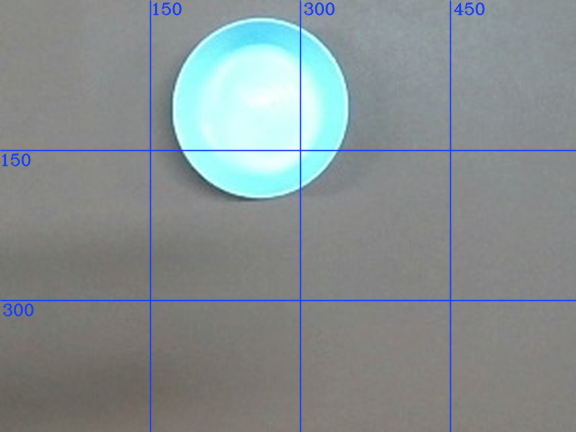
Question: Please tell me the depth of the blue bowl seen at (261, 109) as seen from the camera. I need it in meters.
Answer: 0.571 m

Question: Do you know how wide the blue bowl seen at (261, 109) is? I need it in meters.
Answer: 0.125 m

